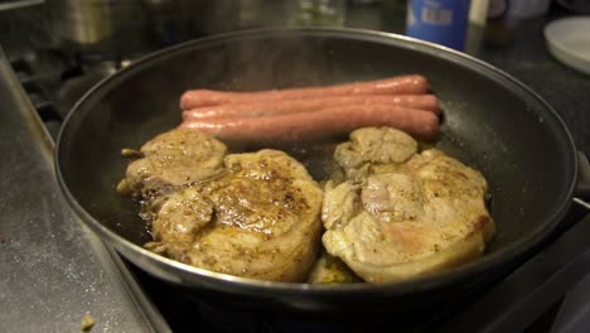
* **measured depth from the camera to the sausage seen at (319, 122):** 21.7 inches
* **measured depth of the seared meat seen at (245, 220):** 18.2 inches
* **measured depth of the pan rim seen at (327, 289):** 15.2 inches
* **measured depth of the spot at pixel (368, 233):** 17.9 inches
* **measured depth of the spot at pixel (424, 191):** 19.2 inches
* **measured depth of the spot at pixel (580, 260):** 18.4 inches
